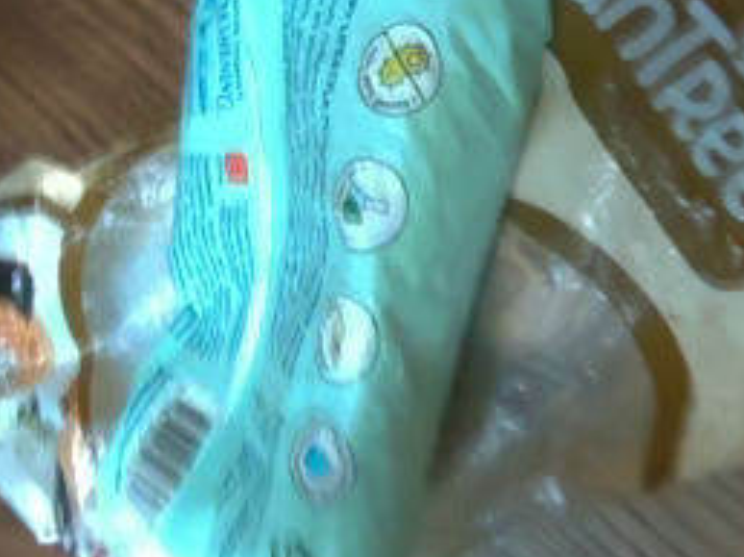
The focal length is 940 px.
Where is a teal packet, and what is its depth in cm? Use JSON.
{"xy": [367, 15], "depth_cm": 13.4}
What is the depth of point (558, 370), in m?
0.145
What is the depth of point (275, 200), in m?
0.158
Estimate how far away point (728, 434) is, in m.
0.152
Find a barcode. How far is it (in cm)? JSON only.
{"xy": [183, 425], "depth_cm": 17.6}
